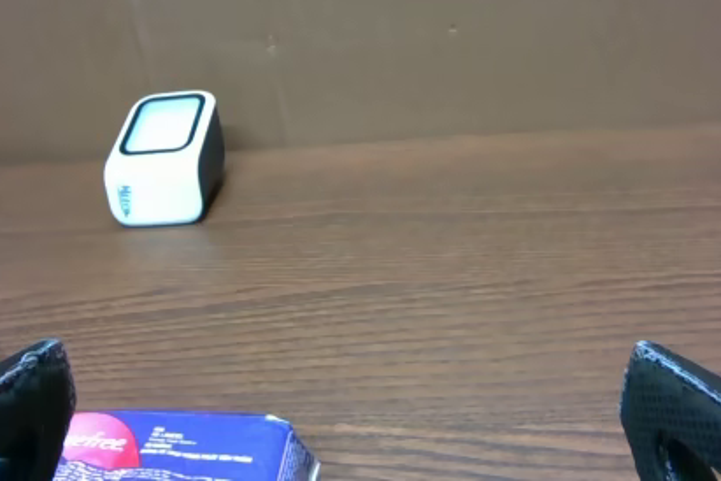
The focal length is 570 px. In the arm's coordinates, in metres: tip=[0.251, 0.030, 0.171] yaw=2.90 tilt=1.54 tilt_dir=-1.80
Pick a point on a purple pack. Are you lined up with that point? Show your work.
Purple pack: at (183, 445)
Going straight down, the gripper lands: below the picture
Offset right in the picture ~ -0.083 m
Offset up in the picture ~ 0.087 m
Picture right, in the arm's axes = (cos(yaw), sin(yaw)) = (cos(2.90), sin(2.90)) = (-0.971, 0.239)
Picture up, in the arm's axes = (-sin(yaw), cos(yaw)) = (-0.239, -0.971)
Move = offset right * picture right + offset up * picture up = -0.083 * (-0.971, 0.239) + 0.087 * (-0.239, -0.971) = (0.060, -0.104) m
New position = tip + move = (0.251, 0.030) + (0.060, -0.104) = (0.311, -0.074) m
Distance to move = sqrt(0.060**2 + (-0.104)**2) = 0.120 m
Lined up (within 0.02 m)? 0.120 >= 0.02, so no
